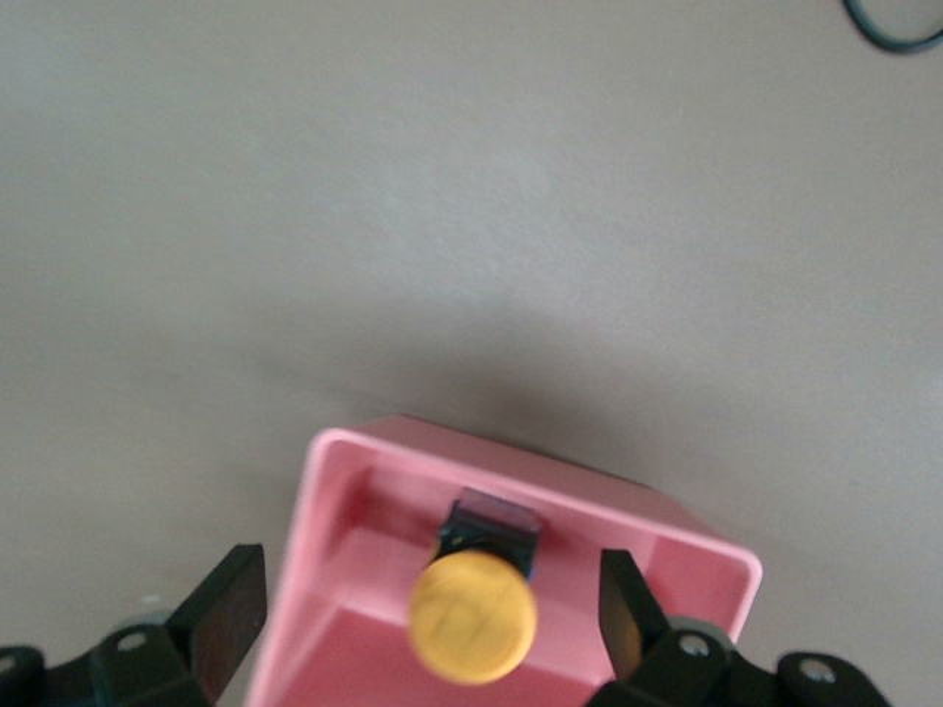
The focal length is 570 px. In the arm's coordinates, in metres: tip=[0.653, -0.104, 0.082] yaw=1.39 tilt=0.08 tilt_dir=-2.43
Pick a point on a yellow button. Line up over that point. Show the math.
Yellow button: pixel (472, 616)
Going straight down, the gripper lands at: (458, 486)
Error right in the image ≈ 0.009 m
Error up in the image ≈ -0.019 m
Image right, in the arm's axes = (cos(yaw), sin(yaw)) = (cos(1.39), sin(1.39)) = (0.180, 0.984)
Image up, in the arm's axes = (-sin(yaw), cos(yaw)) = (-0.984, 0.180)
Move = error right × image right + error up × image up = 0.009 × (0.180, 0.984) + (-0.019) × (-0.984, 0.180) = (0.020, 0.005) m
New position = tip + move = (0.653, -0.104) + (0.020, 0.005) = (0.673, -0.099) m
Distance to move = √(0.020² + 0.005²) = 0.021 m
Lined up to begin with (within 0.02 m)? 0.021 ≥ 0.02, so no
